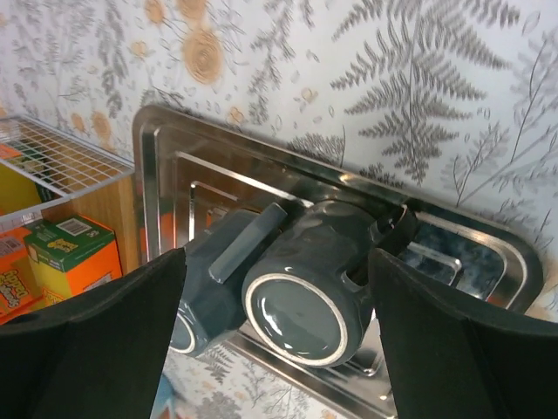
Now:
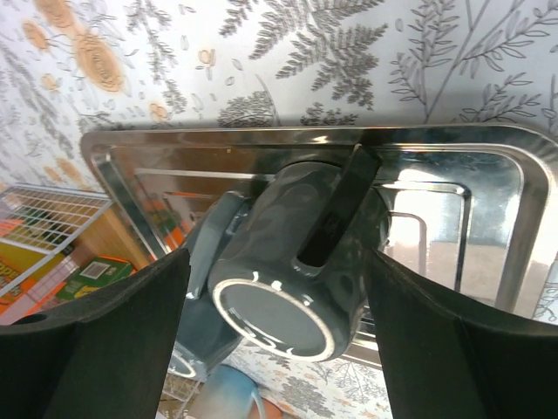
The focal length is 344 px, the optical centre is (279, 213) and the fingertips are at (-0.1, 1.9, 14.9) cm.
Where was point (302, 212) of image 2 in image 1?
[348, 241]
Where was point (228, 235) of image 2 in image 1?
[271, 238]
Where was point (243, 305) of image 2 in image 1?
[275, 299]
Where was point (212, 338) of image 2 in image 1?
[222, 321]
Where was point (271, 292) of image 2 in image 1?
[315, 294]
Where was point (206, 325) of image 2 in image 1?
[222, 308]
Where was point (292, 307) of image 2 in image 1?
[325, 311]
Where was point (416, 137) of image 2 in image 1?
[446, 217]
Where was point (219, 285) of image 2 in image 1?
[266, 276]
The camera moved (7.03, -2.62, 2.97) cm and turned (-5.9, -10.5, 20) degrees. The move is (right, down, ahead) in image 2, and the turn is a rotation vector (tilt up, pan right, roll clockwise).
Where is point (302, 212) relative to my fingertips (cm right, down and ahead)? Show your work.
Same point in image 1: (348, 241)
Lens distortion: small
With the camera's turn undone = (348, 241) rotated by (5.9, 10.5, -20) degrees = (415, 169)
Shift in x = 415 - 302 = 113 px
Pixels from centre = 415 - 279 = 136 px
Depth = (focal length * move right - pixels from centre * move ahead) / shift = (344 * 7.03 - 136 * 2.97) / 113 = (2418.32 - 403.92) / 113 = 2014.4 / 113 = 17.8 cm
Right of the camera = (x - centre x) * depth / focal length = (302 - 279) * 17.8 / 344 = 1.2 cm
Down from the camera = (y - centre y) * depth / focal length = (212 - 213) * 17.8 / 344 = -0.1 cm
From the fingertips = (right, down, depth) - fingertips = (1.2, -0.1, 17.8) - (-0.1, 1.9, 14.9) = (1.3, -2.0, 2.9) cm
Is that point where the fingertips would close? no
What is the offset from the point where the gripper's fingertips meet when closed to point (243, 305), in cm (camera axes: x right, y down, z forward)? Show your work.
Same point in image 1: (275, 299)
Lens distortion: small
With the camera's turn undone = (275, 299) rotated by (5.9, 10.5, -20) degrees = (361, 249)
Shift in x = 361 - 243 = 118 px
Pixels from centre = 361 - 279 = 82 px
Depth = (focal length * move right - pixels from centre * move ahead) / shift = (344 * 7.03 - 82 * 2.97) / 118 = (2418.32 - 243.54) / 118 = 2174.78 / 118 = 18.4 cm
Right of the camera = (x - centre x) * depth / focal length = (243 - 279) * 18.4 / 344 = -1.9 cm
Down from the camera = (y - centre y) * depth / focal length = (305 - 213) * 18.4 / 344 = 4.9 cm
From the fingertips = (right, down, depth) - fingertips = (-1.9, 4.9, 18.4) - (-0.1, 1.9, 14.9) = (-1.8, 3.0, 3.5) cm
Is that point where the fingertips would close? no
